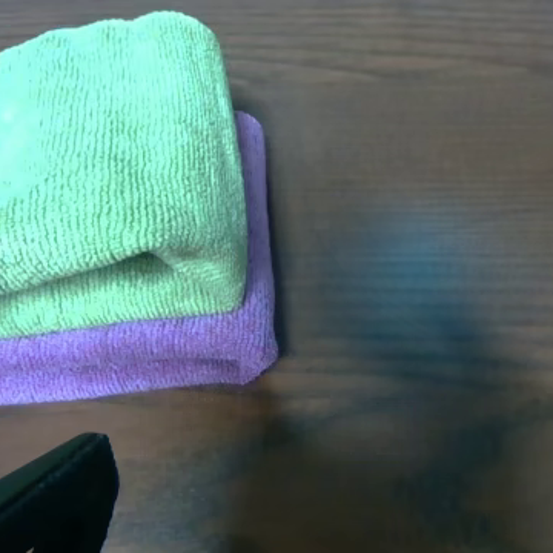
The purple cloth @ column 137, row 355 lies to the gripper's left.
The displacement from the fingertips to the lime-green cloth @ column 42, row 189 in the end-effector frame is 0.079 m to the left, 0.034 m up and 0.061 m forward.
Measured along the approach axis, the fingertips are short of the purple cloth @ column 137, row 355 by 0.069 m.
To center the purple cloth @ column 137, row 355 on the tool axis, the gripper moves 0.066 m to the left and 0.026 m down.
